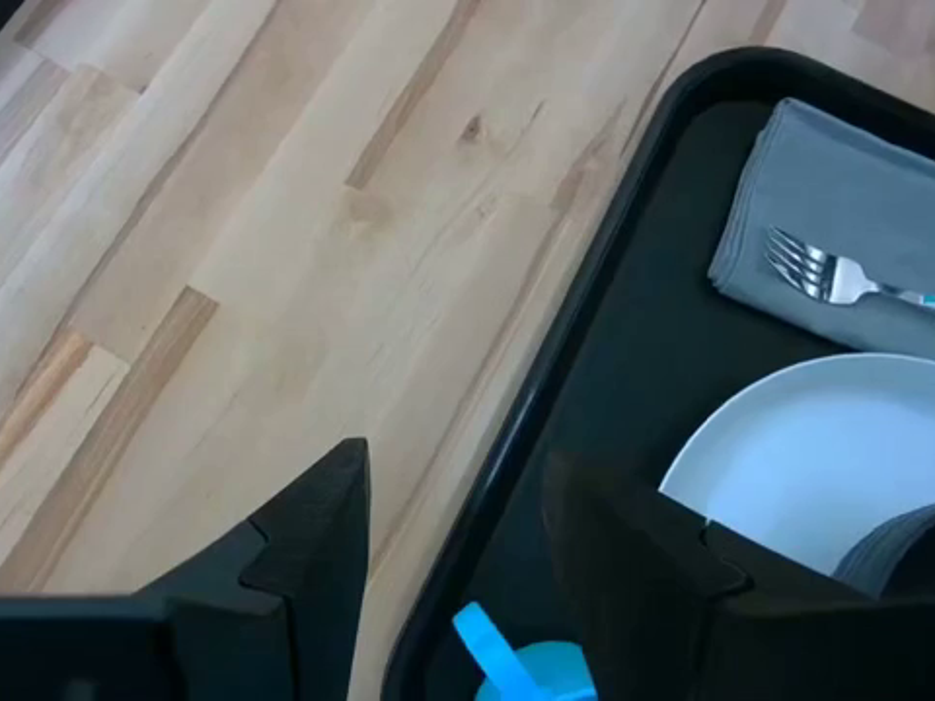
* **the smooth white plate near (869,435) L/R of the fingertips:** right
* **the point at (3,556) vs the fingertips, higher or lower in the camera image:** lower
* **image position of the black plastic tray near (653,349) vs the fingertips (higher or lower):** higher
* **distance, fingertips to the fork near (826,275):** 0.34 m
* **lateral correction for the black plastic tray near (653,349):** right
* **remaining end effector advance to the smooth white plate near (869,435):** 0.21 m
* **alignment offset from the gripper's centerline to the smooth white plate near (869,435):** right by 0.24 m, down by 0.10 m
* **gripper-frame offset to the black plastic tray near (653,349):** right by 0.13 m, down by 0.06 m, forward by 0.24 m
